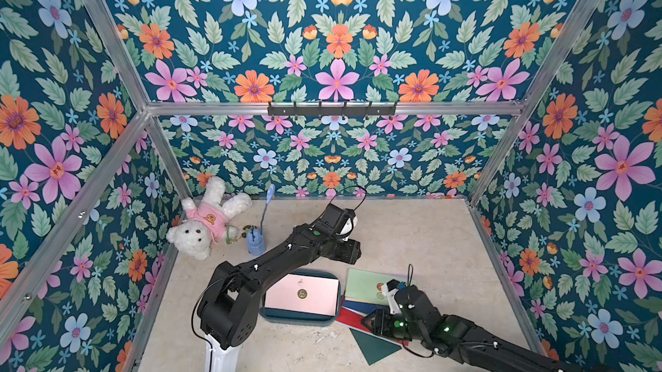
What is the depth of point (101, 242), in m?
0.796
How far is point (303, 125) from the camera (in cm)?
101.4
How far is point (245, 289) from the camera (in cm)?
50.1
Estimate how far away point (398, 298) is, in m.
0.670
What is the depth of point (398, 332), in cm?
70.9
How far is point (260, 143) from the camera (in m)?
1.070
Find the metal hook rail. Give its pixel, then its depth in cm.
(294, 111), 93.3 cm
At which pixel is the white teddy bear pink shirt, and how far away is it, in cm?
(203, 224), 103.2 cm
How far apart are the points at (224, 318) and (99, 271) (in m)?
0.493
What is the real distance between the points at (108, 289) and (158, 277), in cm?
23.9
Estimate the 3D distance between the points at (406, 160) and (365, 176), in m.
0.165
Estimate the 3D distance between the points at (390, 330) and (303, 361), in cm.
27.1
